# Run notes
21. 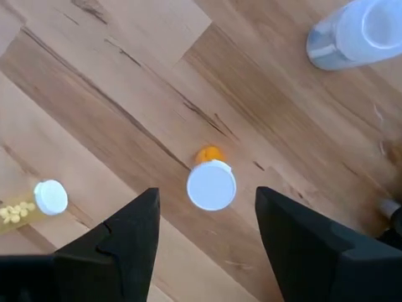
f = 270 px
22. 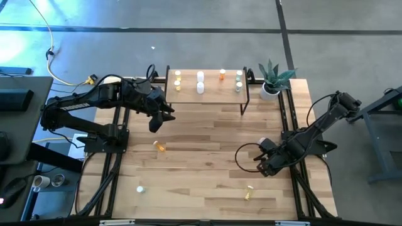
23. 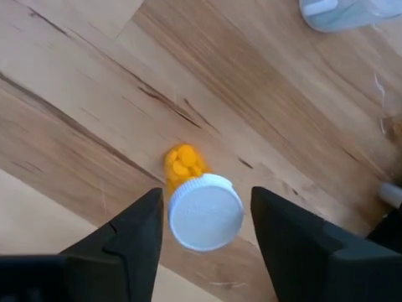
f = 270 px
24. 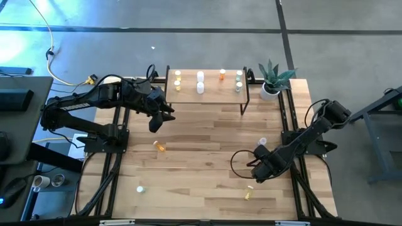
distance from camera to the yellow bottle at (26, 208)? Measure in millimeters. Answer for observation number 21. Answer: 218 mm
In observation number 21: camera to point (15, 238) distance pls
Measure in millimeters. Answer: 228 mm
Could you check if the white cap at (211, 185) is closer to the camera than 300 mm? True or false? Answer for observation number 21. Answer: True
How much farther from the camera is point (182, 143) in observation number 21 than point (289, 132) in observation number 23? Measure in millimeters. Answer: 45 mm
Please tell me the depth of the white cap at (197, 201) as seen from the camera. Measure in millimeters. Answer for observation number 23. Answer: 90 mm
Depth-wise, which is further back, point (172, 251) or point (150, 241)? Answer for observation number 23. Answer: Point (172, 251)
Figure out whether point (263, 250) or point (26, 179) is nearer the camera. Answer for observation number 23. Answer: Point (263, 250)
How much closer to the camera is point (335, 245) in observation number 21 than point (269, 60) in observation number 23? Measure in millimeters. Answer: 84 mm
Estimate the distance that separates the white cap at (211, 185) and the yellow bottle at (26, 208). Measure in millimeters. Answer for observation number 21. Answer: 171 mm
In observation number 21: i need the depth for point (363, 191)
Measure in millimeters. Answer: 210 mm
